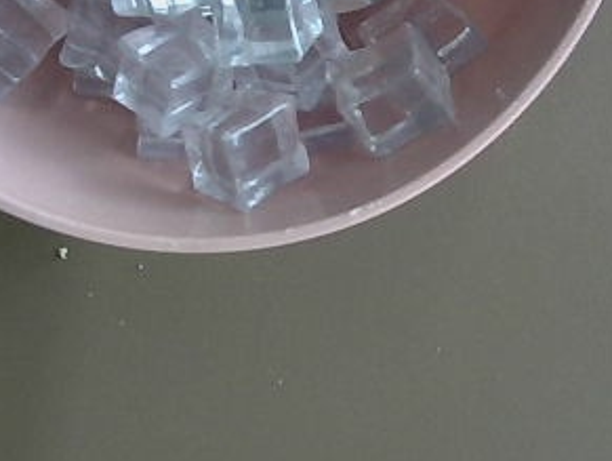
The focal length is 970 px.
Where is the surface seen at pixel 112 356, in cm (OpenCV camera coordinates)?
(-6.5, 4.2, 32.9)

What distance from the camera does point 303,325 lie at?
33.0cm

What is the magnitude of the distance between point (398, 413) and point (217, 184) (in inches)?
5.23

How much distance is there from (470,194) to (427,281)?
32 mm

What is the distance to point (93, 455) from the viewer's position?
1.105 ft

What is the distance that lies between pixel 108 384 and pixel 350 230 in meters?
0.096

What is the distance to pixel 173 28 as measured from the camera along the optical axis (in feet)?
0.747

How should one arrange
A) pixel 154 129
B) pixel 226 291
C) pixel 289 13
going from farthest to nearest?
pixel 226 291 → pixel 154 129 → pixel 289 13

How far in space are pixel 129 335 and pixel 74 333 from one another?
0.018m

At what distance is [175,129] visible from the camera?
23.9cm

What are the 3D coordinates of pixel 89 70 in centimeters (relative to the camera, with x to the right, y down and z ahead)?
(-5.9, -4.4, 26.4)

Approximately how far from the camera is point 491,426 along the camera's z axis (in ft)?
1.116

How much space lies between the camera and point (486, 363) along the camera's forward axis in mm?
335

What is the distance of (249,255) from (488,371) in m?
0.092

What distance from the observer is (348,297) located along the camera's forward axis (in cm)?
32.8

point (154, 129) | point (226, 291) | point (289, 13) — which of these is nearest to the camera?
point (289, 13)

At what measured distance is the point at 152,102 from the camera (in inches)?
9.36

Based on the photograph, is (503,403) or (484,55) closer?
(484,55)

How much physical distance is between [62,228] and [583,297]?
0.616ft

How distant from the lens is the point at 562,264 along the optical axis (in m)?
0.328

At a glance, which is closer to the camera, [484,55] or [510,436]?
[484,55]

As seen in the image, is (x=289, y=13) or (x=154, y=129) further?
(x=154, y=129)

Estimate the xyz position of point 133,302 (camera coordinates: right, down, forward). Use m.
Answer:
(-0.057, 0.024, 0.326)
